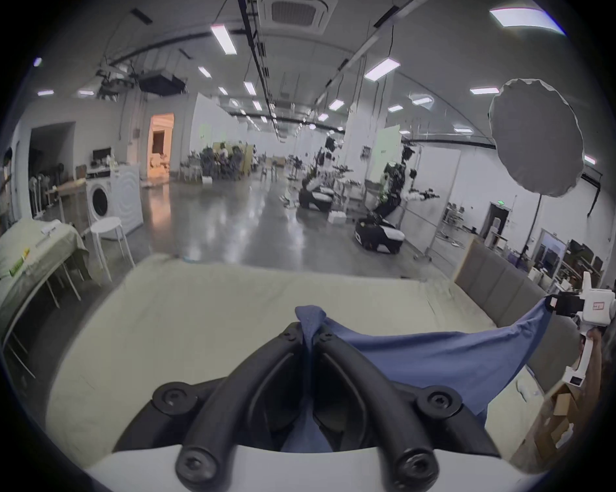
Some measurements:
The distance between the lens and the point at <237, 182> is 5.54 metres.
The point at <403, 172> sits 2.12 metres from the camera.
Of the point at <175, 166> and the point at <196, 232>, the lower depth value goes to the point at <196, 232>.
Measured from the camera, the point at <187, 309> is 0.55 metres away.
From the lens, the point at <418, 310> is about 0.78 metres away.
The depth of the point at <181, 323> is 0.49 metres.
